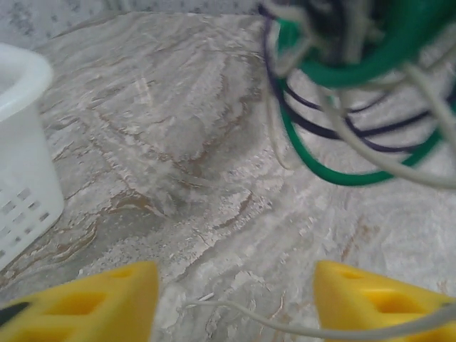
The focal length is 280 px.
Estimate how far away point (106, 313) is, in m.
0.061
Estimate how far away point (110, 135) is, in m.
0.271
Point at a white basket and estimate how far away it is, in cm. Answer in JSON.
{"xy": [30, 192], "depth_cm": 16.4}
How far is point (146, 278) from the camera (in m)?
0.084
